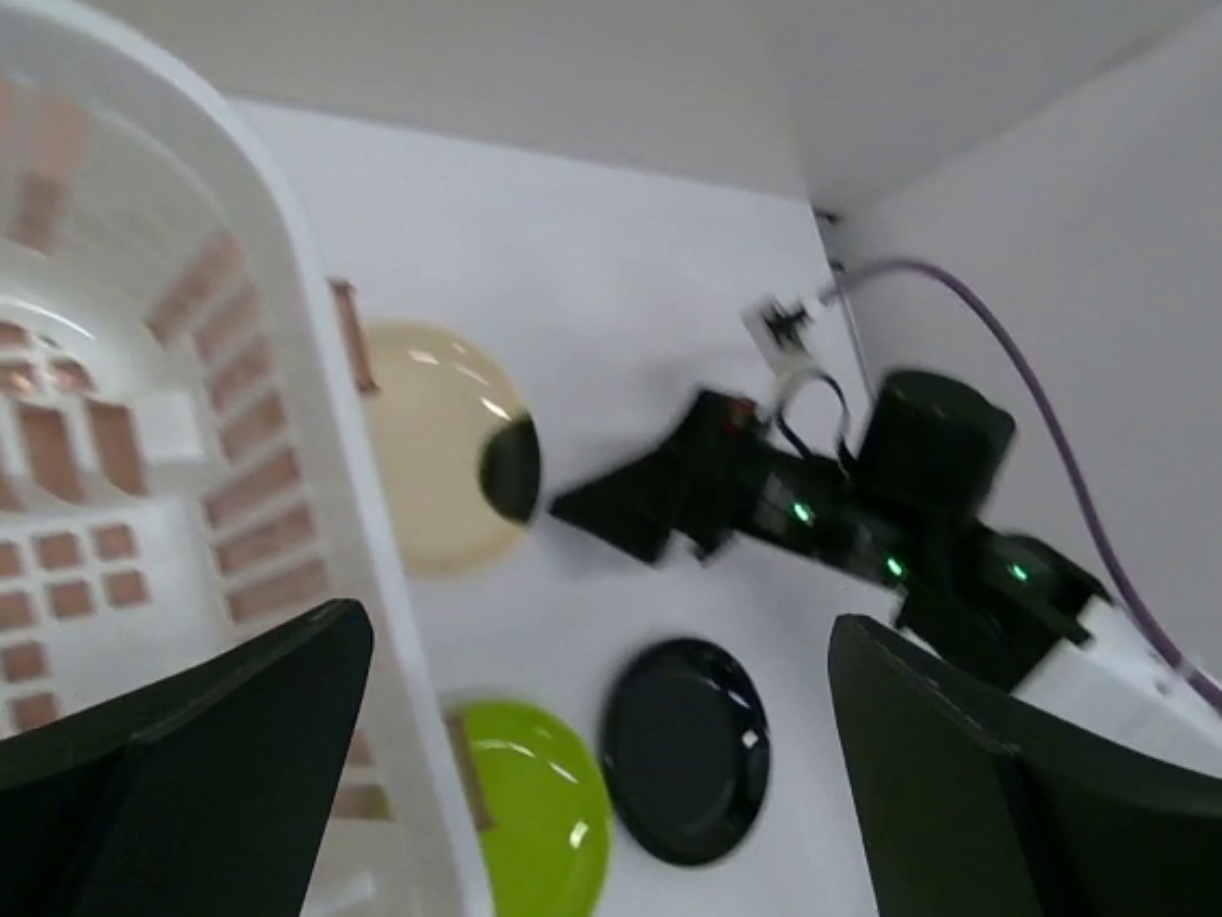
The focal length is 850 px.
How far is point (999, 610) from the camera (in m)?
0.424
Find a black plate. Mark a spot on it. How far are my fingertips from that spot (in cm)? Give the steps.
Where the fingertips would meet: pixel (593, 623), depth ≈ 14.9 cm
Black plate: pixel (683, 742), depth ≈ 57.9 cm
Ahead = object depth − fingertip depth = 57.9 − 14.9 = 43.0 cm
Right of the fingertips ≈ 4.4 cm
Down from the fingertips ≈ 12.9 cm
Distance = √(ahead² + right² + down²) = √(43.0² + 4.4² + 12.9²) = 45.1 cm
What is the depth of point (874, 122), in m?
0.707
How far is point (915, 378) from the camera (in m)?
0.441
